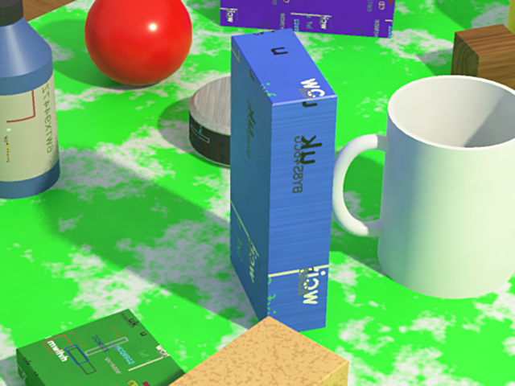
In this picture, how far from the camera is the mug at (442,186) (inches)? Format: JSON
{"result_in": 36.1}
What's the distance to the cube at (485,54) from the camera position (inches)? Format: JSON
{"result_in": 45.1}
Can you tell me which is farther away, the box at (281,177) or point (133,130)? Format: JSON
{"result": "point (133,130)"}
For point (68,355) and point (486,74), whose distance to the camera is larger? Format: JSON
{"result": "point (486,74)"}
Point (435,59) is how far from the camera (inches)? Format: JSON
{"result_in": 48.2}
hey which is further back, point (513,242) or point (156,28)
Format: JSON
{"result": "point (156,28)"}
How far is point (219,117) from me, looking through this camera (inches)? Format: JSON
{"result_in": 42.4}
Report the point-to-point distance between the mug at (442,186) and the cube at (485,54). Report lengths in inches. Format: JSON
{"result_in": 10.1}
